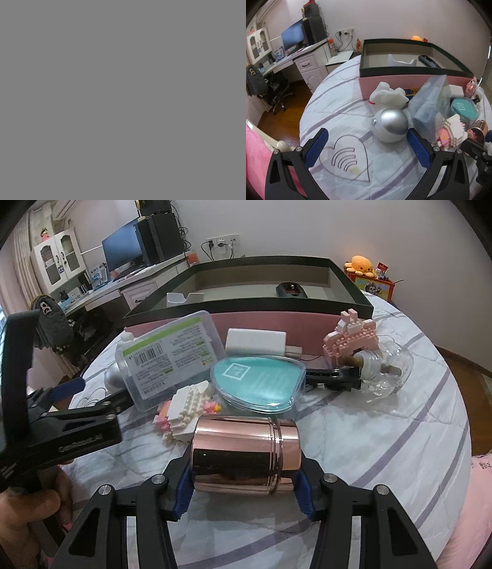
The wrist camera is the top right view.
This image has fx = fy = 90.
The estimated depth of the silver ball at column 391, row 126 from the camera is 0.091 metres.
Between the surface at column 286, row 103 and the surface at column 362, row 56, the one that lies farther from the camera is the surface at column 286, row 103.
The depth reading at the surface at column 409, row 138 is 0.098 metres.
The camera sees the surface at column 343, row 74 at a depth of 0.233 metres.
